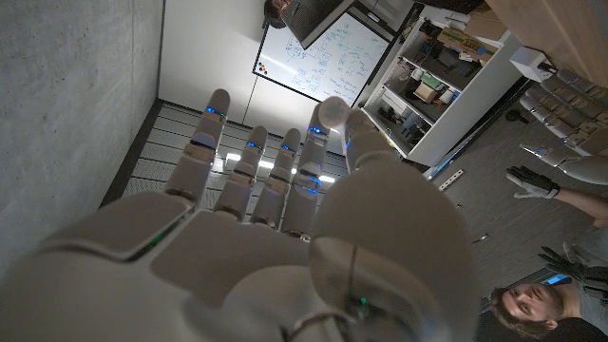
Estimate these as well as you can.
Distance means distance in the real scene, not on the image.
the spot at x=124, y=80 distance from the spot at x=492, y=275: 2.87 m
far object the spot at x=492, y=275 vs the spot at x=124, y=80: the spot at x=492, y=275
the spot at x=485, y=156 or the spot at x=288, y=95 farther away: the spot at x=288, y=95
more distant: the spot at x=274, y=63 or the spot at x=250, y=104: the spot at x=250, y=104
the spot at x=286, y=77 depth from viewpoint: 2.08 m
